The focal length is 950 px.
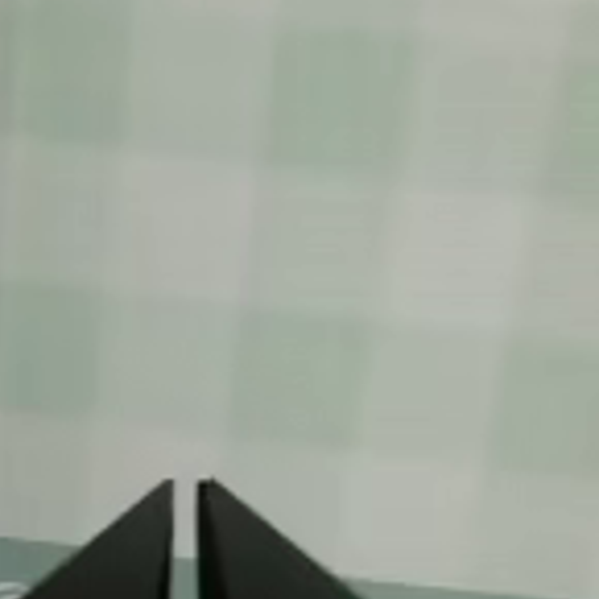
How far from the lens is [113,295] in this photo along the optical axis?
0.909 feet

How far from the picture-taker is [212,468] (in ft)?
0.951

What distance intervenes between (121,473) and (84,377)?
1.27 inches

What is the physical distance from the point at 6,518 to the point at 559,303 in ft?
0.592

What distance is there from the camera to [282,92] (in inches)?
10.72

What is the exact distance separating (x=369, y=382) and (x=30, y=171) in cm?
11.9

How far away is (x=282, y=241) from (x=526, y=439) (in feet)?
0.320

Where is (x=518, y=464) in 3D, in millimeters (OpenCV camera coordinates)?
(67, 51, 302)

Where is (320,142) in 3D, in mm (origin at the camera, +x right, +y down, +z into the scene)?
(6, -45, 276)

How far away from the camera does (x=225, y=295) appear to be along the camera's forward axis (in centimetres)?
28.1

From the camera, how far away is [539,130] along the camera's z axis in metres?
0.284

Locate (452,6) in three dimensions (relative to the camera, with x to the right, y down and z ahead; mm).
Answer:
(42, -82, 274)

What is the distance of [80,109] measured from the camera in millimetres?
266

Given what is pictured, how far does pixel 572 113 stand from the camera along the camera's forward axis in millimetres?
284

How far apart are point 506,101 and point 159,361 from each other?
12.5cm

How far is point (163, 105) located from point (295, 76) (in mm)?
38

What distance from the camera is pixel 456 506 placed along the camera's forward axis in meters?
0.302

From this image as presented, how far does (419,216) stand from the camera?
0.284 metres
